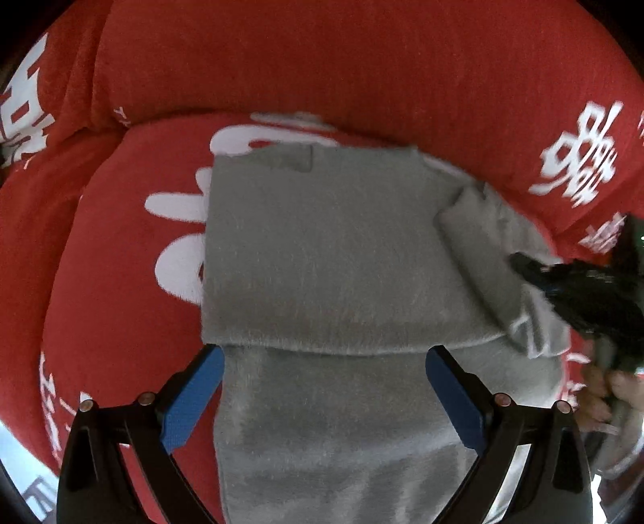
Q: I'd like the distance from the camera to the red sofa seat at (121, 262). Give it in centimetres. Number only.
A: 16.6
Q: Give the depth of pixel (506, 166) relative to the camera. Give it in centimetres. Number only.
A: 23.7
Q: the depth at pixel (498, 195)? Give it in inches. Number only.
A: 11.1
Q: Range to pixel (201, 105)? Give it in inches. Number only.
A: 8.5
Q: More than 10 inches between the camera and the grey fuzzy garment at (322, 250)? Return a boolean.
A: False
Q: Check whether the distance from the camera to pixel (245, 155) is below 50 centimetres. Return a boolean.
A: True
